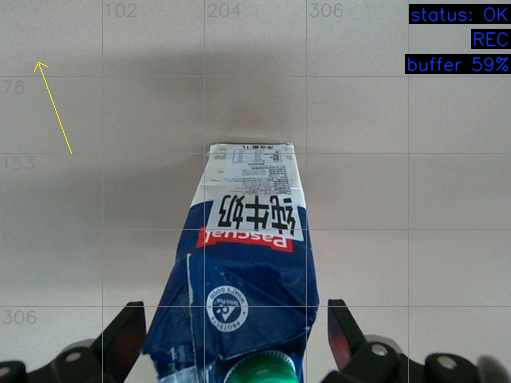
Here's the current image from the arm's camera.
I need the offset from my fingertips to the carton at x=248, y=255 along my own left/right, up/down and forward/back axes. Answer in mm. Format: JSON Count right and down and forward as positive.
{"right_mm": 7, "down_mm": -33, "forward_mm": -18}
